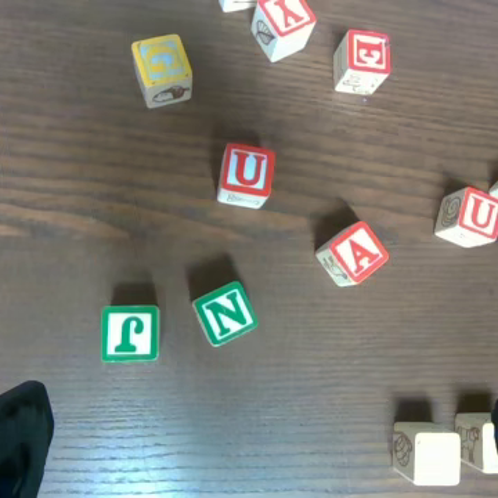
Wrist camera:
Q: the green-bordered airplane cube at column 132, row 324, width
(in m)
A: 0.031 m
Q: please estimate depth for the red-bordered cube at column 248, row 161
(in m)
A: 0.275 m
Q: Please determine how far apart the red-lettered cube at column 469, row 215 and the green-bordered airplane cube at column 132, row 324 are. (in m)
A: 0.225 m
